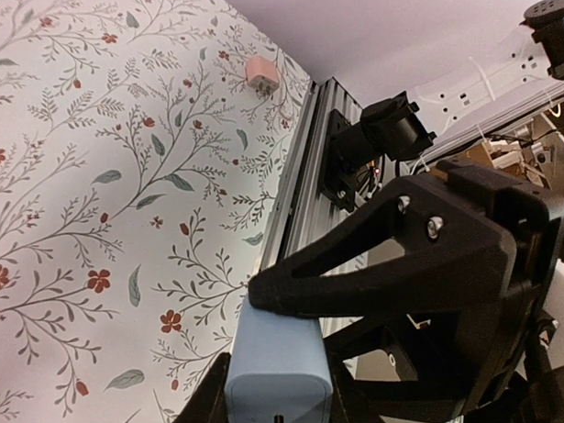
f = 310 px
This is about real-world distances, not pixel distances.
How long would a straight line from the spot at pixel column 55, row 414 to the spot at pixel column 246, row 343 be? Roughly is fine. Say it as you would aloud.
Seventeen centimetres.
The spot at pixel column 55, row 414 or the spot at pixel column 43, row 140, which one's closer?
The spot at pixel column 55, row 414.
Do you think the spot at pixel column 414, row 99 or the spot at pixel column 246, row 343 is closer to the camera?
The spot at pixel column 246, row 343.
So how far away from us is the spot at pixel column 253, row 391 in this picture? Roughly is fine. Say it as you would aloud.
Seven centimetres.
Give me the range from the camera to the spot at pixel column 430, row 237. Roughly is fine. Say it as you would aloud.
Nine centimetres.
Report the depth value at the spot at pixel column 156, row 22. Roughly is fine. Say it as you would aloud.
Thirty-two centimetres.
